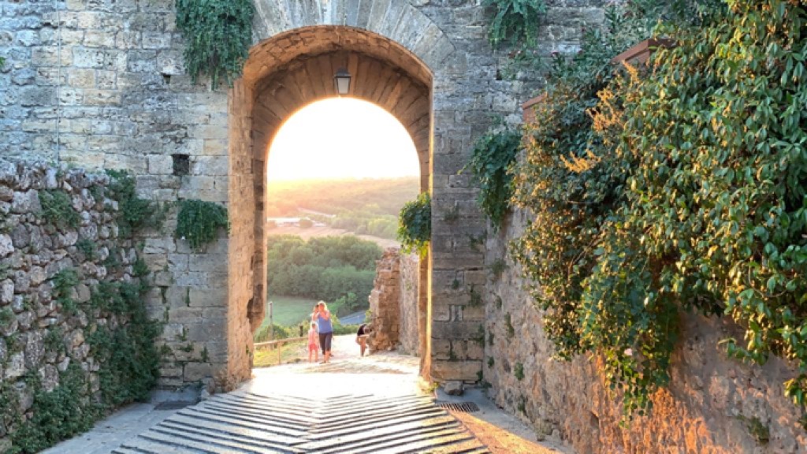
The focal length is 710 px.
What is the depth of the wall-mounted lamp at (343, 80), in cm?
864.8
